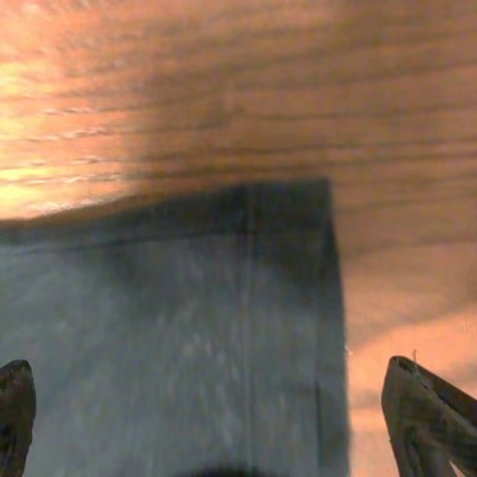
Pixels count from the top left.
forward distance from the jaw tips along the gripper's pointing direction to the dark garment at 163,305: 4.4 cm
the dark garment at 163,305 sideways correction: 1.3 cm left
